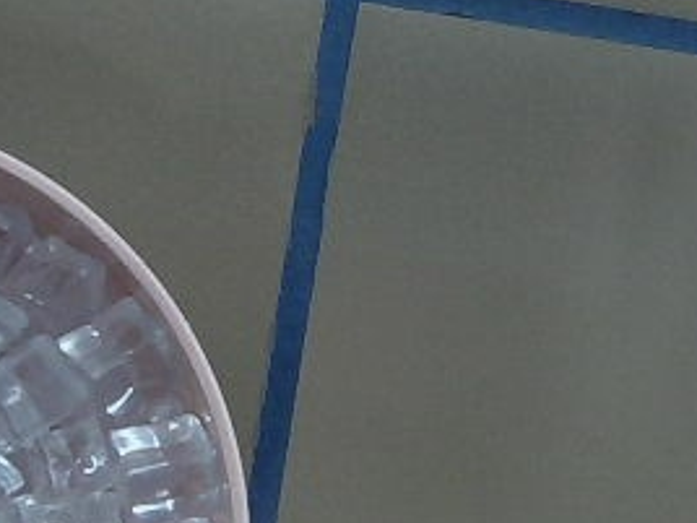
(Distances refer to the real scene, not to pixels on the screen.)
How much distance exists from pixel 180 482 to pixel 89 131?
0.12 m

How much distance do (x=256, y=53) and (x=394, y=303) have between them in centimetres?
8.7

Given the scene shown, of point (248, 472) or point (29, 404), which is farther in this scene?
point (248, 472)

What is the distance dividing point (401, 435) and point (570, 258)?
0.07 metres

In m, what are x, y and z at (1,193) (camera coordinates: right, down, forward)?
(-0.087, -0.017, 0.303)

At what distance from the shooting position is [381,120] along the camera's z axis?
0.37 meters

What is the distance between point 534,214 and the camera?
0.37 metres

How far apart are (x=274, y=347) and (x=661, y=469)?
12.5 centimetres

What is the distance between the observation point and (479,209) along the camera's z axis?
0.37 meters

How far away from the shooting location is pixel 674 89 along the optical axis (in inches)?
14.62

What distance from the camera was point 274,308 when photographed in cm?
36.8

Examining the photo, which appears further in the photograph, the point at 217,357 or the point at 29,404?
the point at 217,357

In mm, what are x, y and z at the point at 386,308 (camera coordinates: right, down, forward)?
(12, 14, 369)

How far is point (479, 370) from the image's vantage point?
368 mm

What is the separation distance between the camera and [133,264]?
10.75 inches

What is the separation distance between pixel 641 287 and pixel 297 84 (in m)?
0.12

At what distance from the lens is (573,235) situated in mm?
370

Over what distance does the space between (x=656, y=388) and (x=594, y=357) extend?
0.02 m

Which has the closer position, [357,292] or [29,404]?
[29,404]

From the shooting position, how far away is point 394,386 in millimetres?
368

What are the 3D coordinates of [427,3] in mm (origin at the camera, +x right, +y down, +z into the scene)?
(24, -79, 372)
